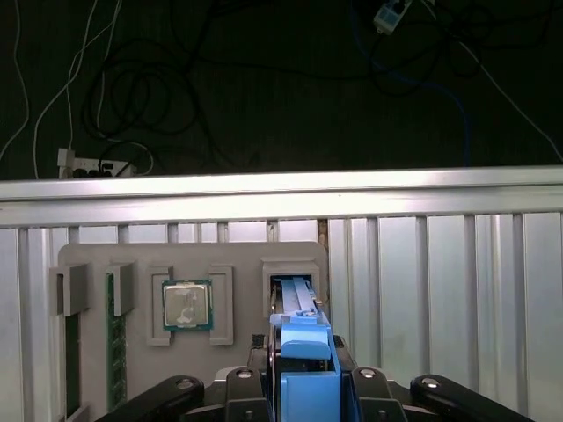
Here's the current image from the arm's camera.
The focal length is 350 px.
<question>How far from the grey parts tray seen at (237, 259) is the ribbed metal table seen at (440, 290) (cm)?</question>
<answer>16.4 cm</answer>
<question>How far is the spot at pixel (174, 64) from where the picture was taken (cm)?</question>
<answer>109.5 cm</answer>
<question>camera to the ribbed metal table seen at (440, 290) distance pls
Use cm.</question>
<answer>27.9 cm</answer>
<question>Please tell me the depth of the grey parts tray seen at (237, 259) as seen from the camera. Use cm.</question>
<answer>26.7 cm</answer>
